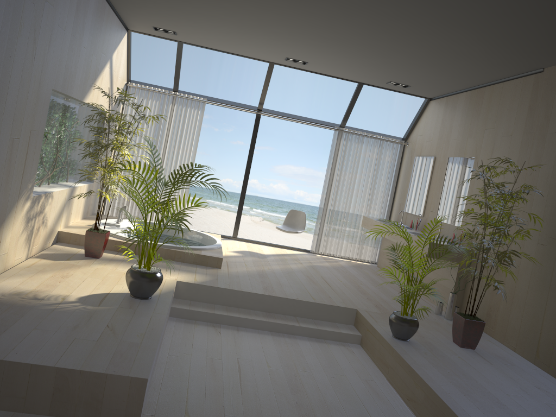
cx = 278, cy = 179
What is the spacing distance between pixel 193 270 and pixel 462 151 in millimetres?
3646

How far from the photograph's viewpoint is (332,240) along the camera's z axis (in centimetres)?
779

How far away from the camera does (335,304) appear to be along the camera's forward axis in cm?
490

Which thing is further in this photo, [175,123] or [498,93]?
[175,123]

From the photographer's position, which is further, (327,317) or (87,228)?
(87,228)

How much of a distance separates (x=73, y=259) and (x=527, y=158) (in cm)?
460

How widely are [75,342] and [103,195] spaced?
6.89 ft

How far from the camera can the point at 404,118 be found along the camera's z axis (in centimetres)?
1763

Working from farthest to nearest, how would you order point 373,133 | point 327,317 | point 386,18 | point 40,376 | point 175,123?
point 373,133 > point 175,123 > point 327,317 > point 386,18 > point 40,376

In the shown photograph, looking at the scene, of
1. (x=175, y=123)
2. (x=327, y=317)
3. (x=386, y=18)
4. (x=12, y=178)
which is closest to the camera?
(x=12, y=178)

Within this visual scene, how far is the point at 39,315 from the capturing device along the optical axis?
3.15 metres

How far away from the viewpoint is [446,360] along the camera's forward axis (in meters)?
3.84

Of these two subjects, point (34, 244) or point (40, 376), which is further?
point (34, 244)

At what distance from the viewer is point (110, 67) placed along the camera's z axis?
242 inches

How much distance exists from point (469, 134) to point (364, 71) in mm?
1587

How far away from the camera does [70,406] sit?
8.34ft

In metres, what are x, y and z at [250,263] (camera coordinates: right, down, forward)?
(-0.36, 1.07, 6.14)

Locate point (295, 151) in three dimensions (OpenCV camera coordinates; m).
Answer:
(0.66, -1.05, 18.02)

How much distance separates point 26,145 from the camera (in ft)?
12.8

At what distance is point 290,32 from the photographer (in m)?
5.31

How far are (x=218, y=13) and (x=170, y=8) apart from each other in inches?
22.7

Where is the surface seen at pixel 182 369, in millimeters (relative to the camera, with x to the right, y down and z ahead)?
(-672, 1331, 3371)

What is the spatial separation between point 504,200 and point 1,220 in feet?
13.3
